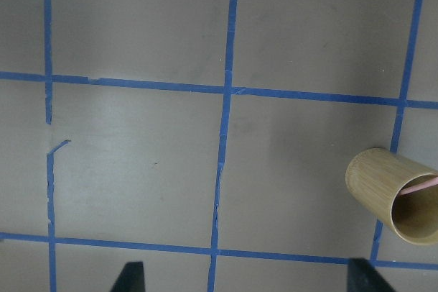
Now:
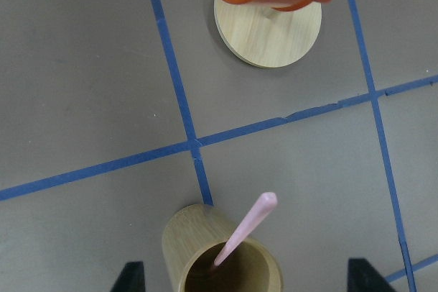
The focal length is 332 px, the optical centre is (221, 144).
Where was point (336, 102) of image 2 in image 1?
out of view
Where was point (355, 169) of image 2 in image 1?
out of view
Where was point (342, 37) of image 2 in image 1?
out of view
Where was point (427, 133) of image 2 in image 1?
out of view
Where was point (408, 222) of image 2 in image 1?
out of view
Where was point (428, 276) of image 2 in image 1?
out of view
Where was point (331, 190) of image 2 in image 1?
out of view
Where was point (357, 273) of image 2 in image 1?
on the gripper
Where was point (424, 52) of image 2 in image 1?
out of view
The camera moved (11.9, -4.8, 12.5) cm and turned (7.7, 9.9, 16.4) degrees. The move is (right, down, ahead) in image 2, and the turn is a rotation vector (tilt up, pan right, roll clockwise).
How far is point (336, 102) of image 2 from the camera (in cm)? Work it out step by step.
Match in image 1: out of view, so can't triangulate
Estimated depth ≈ 40.8 cm
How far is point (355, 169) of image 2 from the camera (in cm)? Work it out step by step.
Match in image 1: out of view, so can't triangulate
Estimated depth ≈ 41.7 cm
